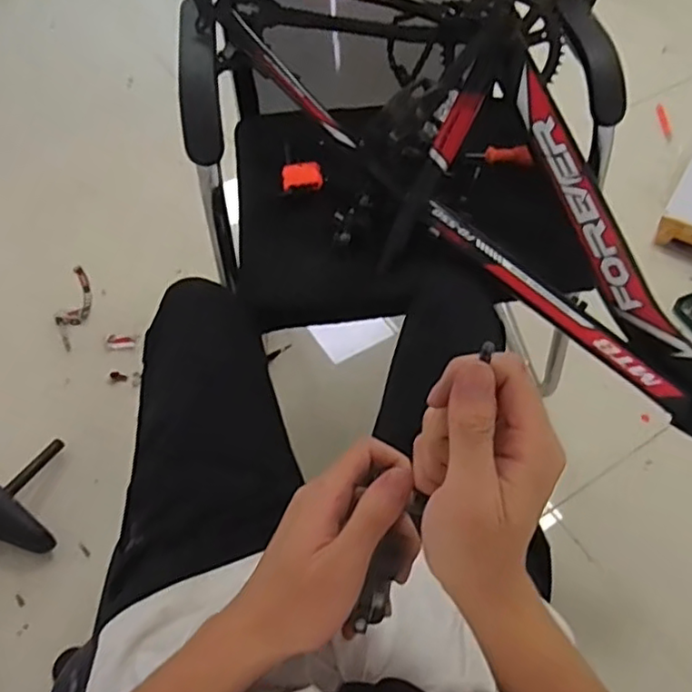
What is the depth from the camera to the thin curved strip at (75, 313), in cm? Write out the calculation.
Edge pixels: (87, 274), (61, 342)
Actual size across the view ≈ 16.1 cm
Apparent size = √((87 − 61)² + (342 − 274)²) = 73 px
Focal length ≈ 630 px
Depth = focal length × actual size ÷ apparent size = 630 × 16.1 ÷ 73 = 138.9 cm
